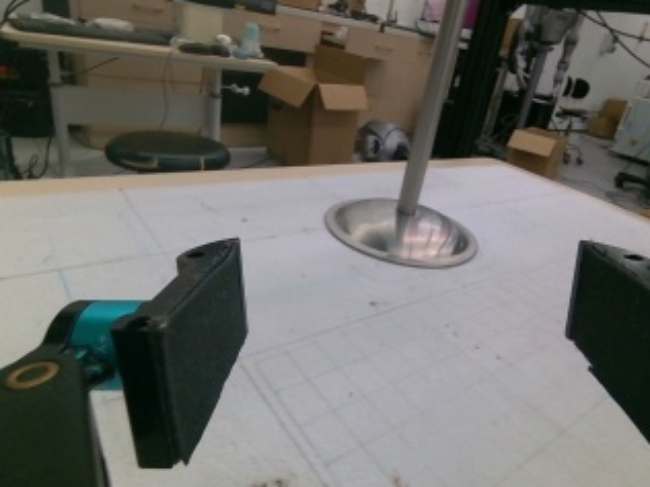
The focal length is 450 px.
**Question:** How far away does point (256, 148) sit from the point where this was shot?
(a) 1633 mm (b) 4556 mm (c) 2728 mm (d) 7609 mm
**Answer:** (c) 2728 mm

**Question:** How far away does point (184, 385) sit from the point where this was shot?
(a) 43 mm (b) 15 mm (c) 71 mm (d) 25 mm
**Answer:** (c) 71 mm

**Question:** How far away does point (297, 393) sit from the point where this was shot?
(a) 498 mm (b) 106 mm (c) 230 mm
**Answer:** (c) 230 mm

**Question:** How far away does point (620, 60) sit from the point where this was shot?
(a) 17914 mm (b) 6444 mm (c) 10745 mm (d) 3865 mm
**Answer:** (d) 3865 mm

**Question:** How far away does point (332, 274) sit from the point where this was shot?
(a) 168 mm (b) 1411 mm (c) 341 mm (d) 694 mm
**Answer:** (c) 341 mm

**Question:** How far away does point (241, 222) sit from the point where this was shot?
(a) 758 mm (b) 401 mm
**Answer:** (b) 401 mm

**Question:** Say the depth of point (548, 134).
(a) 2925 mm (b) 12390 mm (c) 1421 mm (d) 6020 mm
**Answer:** (a) 2925 mm

